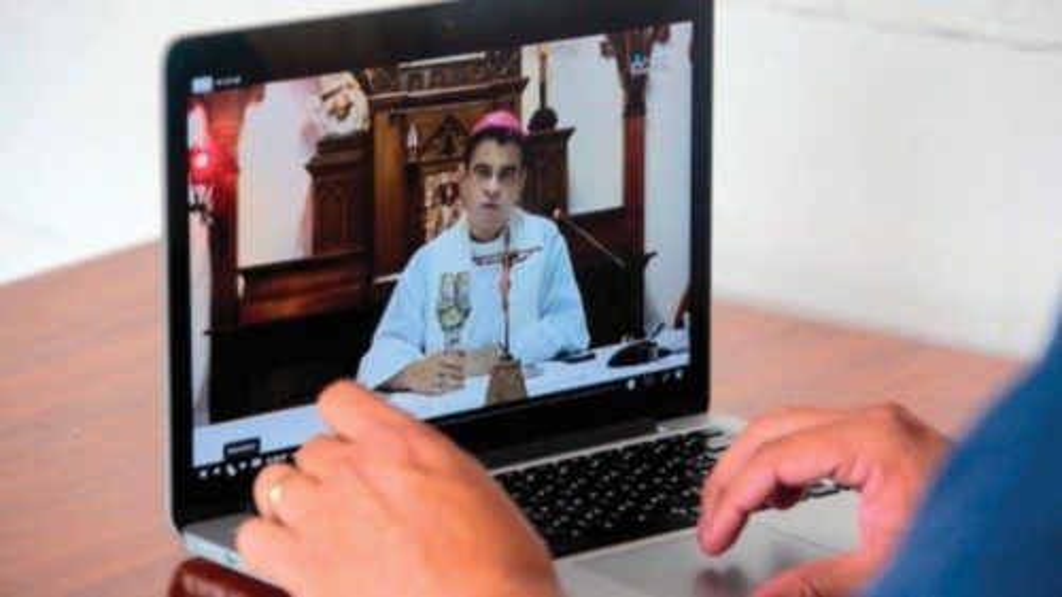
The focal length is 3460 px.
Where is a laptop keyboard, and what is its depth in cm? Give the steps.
Position in the image: (623, 489)
Opposite edges: (521, 506), (831, 485)
Apparent size = sqrt((831 - 521)^2 + (506 - 485)^2) = 311 px
Physical size: about 15.1 cm
Depth = focal length * physical size / apparent size = 3460 * 15.1 / 311 = 168.0 cm
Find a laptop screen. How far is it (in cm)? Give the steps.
Position in the image: (438, 234)
Opposite edges: (192, 306), (689, 162)
Apparent size = sqrt((689 - 192)^2 + (306 - 162)^2) = 517 px
Physical size: about 25.0 cm
Depth = focal length * physical size / apparent size = 3460 * 25.0 / 517 = 167.3 cm
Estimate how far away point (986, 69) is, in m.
2.004
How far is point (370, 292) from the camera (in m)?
1.660
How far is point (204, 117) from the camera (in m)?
1.590
